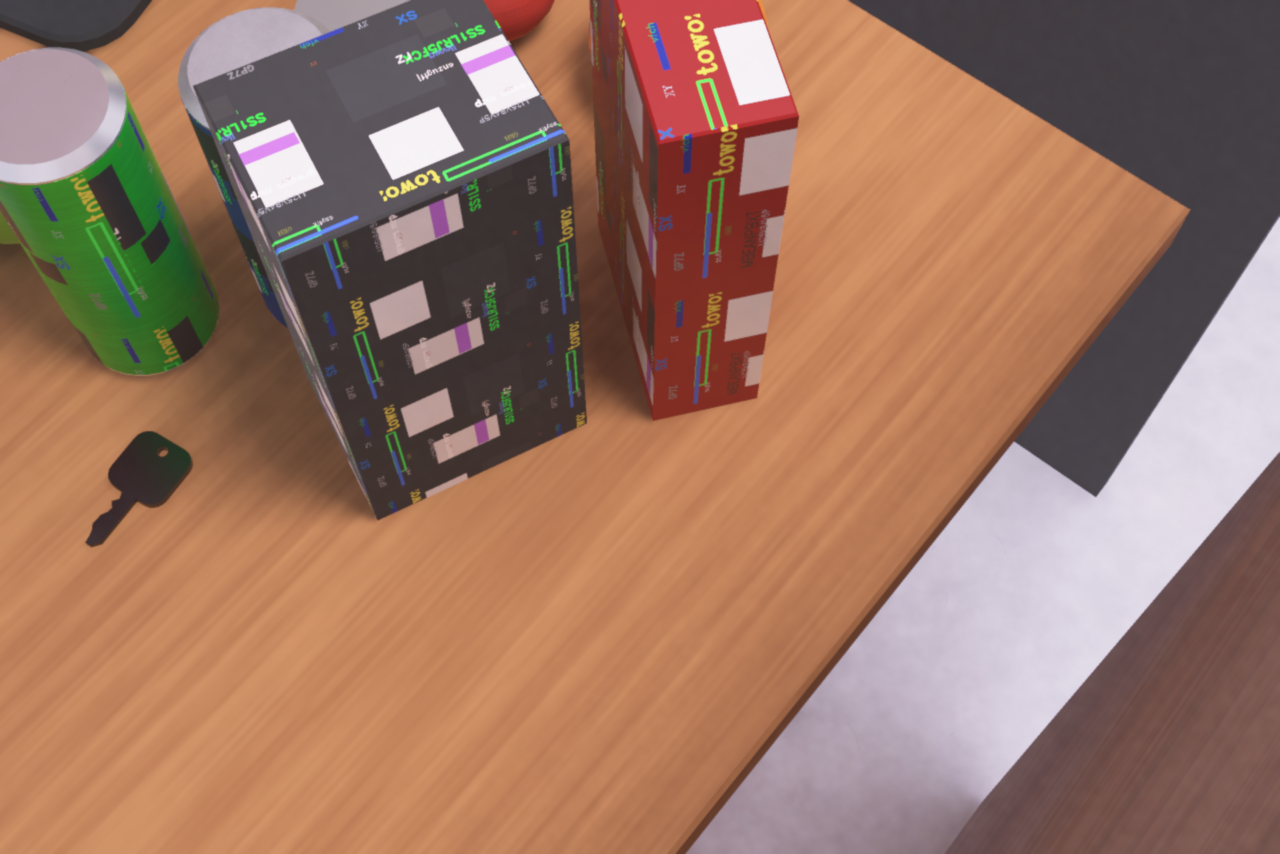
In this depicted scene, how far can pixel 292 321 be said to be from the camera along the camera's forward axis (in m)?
0.511

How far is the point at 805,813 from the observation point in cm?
136.1

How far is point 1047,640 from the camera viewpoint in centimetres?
143.0

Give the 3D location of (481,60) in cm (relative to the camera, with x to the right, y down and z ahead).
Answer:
(-4.5, -10.4, 44.9)

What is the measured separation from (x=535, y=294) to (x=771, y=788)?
953 mm

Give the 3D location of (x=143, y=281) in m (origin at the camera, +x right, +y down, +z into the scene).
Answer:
(-0.173, -0.051, 0.550)

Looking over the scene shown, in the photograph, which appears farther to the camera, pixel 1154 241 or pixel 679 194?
pixel 1154 241

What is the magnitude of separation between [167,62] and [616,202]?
23.4 centimetres

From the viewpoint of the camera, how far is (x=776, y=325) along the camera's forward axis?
2.021ft

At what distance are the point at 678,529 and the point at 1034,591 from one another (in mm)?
947

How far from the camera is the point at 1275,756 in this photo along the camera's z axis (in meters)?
0.203

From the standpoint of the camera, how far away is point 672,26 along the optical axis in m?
0.459

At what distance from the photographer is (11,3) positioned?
0.673m

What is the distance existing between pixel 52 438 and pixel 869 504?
306 mm

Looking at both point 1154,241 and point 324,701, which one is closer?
point 324,701

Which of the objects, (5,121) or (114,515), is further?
(114,515)

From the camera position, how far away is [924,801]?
136.6 cm
